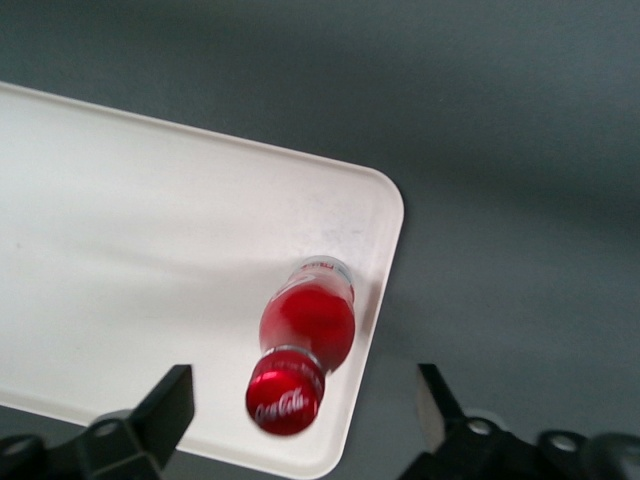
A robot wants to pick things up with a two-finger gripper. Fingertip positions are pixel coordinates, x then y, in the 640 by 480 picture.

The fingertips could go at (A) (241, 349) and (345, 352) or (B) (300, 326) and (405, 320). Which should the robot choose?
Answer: A

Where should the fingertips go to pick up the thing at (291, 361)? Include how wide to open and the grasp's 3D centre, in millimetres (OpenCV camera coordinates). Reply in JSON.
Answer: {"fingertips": [[236, 351], [349, 382]], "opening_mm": 52, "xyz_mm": [-14, 56, 170]}

